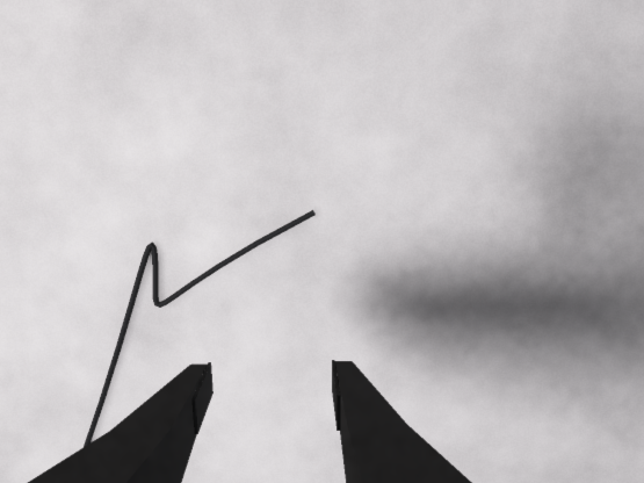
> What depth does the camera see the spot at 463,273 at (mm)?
I'd estimate 243 mm.
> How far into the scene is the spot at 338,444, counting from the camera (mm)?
262 mm, roughly.
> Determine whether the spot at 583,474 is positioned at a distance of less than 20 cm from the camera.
No.
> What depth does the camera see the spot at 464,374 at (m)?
About 0.254 m from the camera.
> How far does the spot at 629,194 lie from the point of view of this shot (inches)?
9.3 in from the camera.
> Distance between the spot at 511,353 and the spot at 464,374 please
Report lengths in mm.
roughly 27 mm
